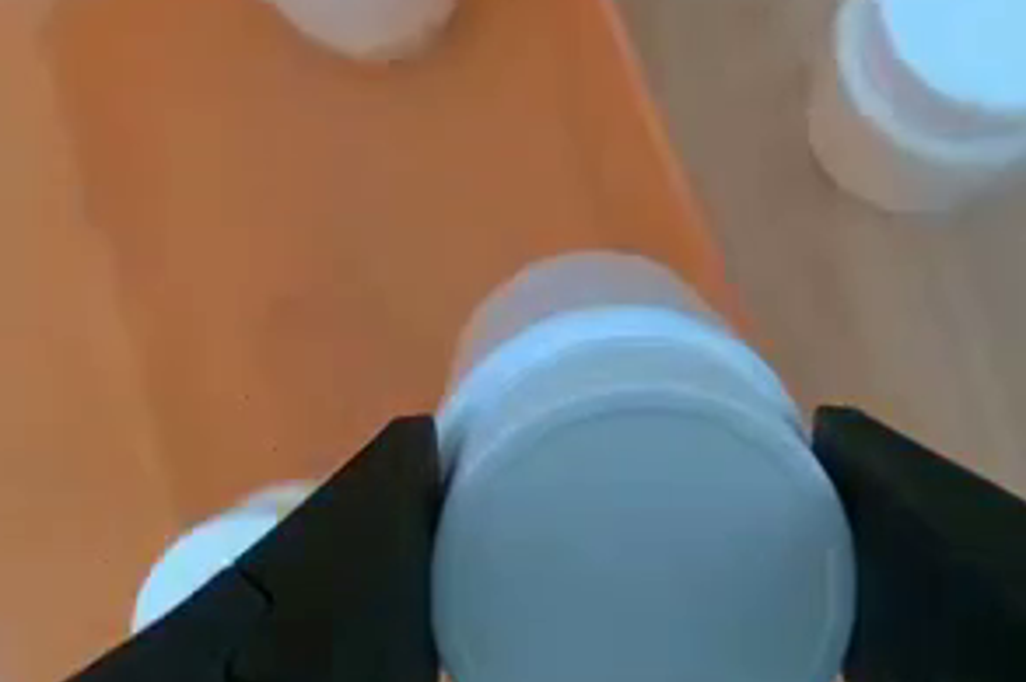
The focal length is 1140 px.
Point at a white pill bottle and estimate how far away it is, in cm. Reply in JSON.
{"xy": [632, 554], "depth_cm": 8.8}
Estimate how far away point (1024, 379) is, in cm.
21.1
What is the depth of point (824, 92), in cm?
20.0
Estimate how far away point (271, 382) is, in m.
0.233
